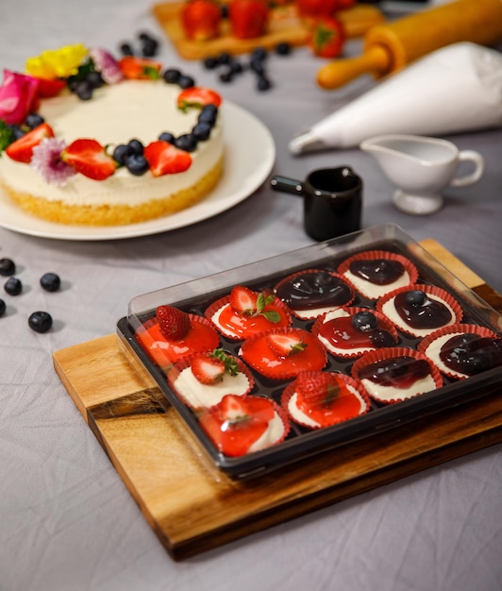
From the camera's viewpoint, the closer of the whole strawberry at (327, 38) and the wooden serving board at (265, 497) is the wooden serving board.
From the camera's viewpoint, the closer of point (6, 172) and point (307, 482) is point (307, 482).
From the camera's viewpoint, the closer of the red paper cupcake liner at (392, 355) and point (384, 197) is the red paper cupcake liner at (392, 355).
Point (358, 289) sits 0.86 m from the camera.
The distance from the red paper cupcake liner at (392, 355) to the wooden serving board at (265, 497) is 0.13 m.
